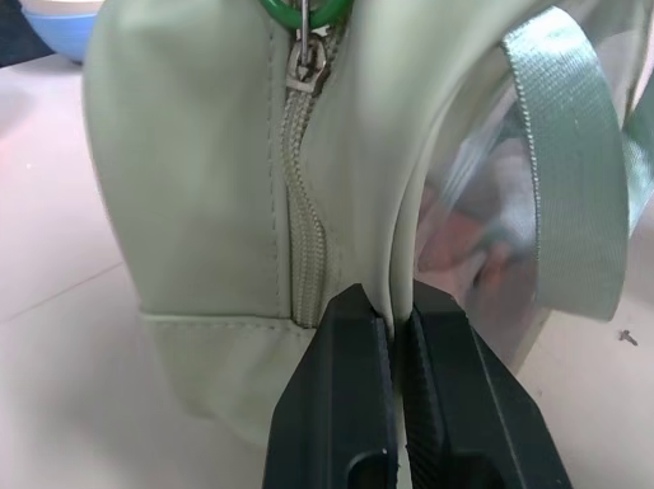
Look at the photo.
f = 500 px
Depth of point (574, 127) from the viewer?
0.087 m

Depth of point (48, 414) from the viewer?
0.193 m

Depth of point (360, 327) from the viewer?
0.073 m

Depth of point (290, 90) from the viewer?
0.103 m

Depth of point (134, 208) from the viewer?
0.120 m

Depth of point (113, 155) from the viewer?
0.116 m

